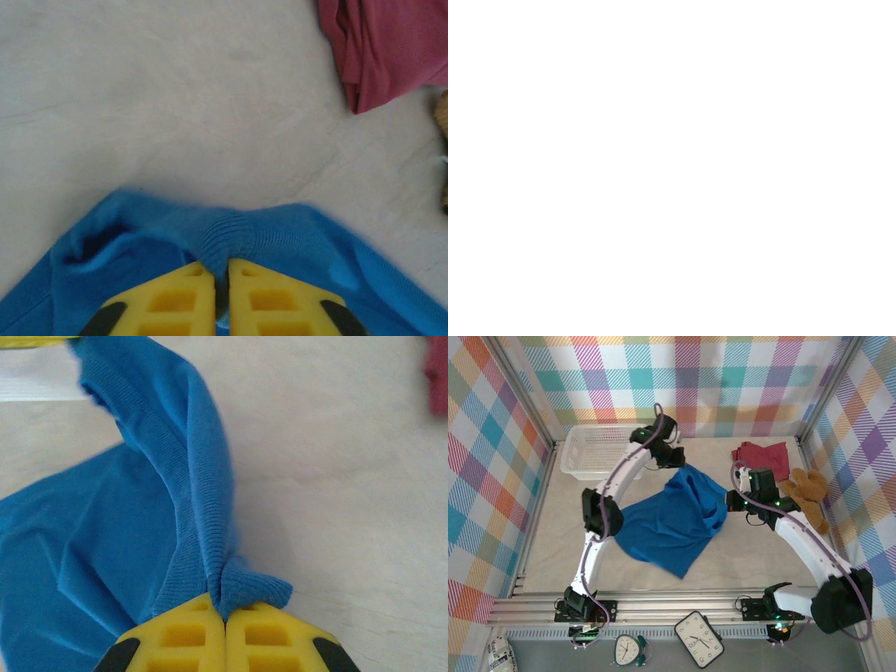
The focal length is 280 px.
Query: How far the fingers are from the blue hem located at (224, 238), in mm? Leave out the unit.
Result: 12
